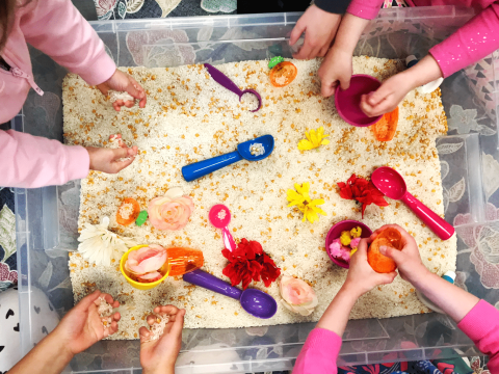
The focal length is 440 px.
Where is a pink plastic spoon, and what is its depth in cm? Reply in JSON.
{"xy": [416, 206], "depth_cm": 79.6}
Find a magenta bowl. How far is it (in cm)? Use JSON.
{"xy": [353, 100], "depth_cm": 81.0}
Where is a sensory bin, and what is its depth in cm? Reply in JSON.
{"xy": [254, 184], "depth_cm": 80.9}
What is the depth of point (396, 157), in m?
0.820
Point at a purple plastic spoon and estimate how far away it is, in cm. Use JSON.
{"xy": [244, 297], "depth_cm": 79.2}
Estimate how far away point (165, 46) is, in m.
0.796
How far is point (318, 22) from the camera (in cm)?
71.1
